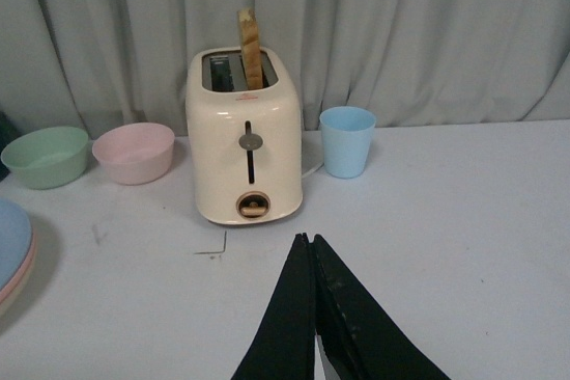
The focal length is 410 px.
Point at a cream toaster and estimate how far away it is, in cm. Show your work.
Pixel: (245, 133)
Edge pixels: (190, 140), (301, 129)
Span in pixels = √((301 - 190)² + (140 - 129)²) = 112 px
Physical span ≈ 12.5 cm
Distance from the camera = focal length × physical span / span in pixels = 410 × 12.5 / 112 = 45.8 cm
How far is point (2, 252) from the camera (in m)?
0.461
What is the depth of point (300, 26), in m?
0.579
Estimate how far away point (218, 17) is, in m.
0.583
